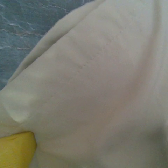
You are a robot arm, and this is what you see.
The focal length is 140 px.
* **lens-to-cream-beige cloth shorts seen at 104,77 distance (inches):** 4
